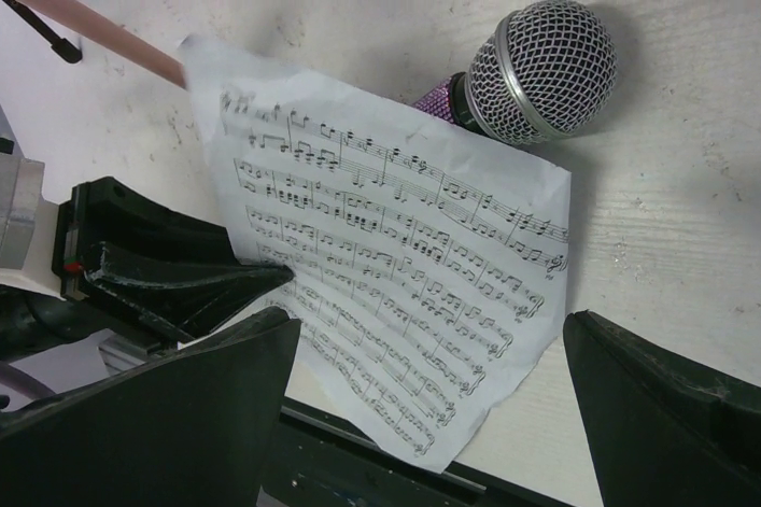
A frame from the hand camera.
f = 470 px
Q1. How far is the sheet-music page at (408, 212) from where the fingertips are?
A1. The gap is 9.8 centimeters.

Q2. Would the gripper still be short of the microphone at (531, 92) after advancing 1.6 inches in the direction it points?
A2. Yes

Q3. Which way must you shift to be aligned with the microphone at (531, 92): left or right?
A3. right

